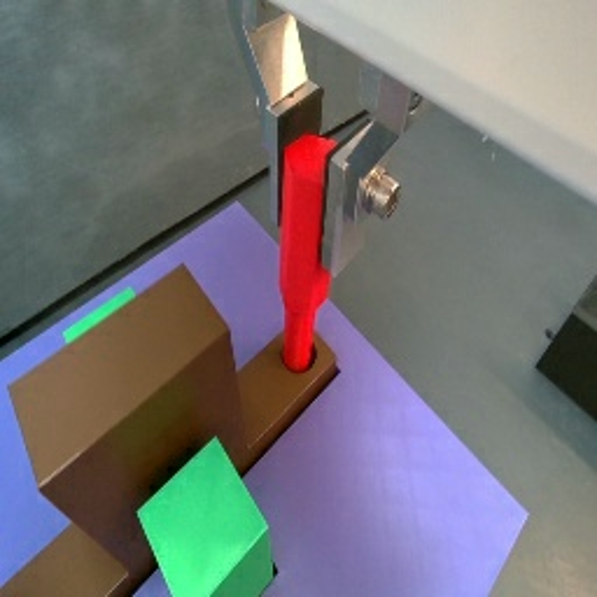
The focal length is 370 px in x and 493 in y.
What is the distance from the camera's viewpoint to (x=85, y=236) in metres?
0.300

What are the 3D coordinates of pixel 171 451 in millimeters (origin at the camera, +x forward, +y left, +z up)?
(125, 41, -39)

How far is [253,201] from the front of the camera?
1.186ft

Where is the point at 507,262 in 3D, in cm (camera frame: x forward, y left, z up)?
(32.2, -19.2, 2.6)

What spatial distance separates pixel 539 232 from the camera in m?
0.343

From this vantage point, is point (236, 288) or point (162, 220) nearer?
point (236, 288)

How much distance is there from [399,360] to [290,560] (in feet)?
0.490

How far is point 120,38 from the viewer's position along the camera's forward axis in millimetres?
311

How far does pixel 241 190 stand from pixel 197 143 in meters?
0.054

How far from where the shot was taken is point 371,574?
15.2 cm

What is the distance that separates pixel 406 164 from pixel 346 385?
0.265m

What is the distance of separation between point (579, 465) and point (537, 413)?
31 millimetres

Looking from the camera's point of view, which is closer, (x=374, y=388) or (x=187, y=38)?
(x=374, y=388)

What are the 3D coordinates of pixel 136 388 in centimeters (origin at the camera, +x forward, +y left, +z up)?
(10.6, 4.5, -1.9)

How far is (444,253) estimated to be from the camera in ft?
1.073

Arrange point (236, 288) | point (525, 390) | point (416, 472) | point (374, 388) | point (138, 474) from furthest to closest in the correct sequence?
1. point (525, 390)
2. point (236, 288)
3. point (374, 388)
4. point (416, 472)
5. point (138, 474)

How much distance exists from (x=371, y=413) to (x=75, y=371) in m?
0.136

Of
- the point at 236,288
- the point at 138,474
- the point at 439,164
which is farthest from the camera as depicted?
the point at 439,164

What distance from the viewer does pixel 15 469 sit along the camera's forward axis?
0.173 m

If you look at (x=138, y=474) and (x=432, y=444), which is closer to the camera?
(x=138, y=474)

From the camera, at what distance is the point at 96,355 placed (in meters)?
0.111

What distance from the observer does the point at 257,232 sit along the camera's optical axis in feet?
0.852

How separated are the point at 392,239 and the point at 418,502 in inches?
8.13
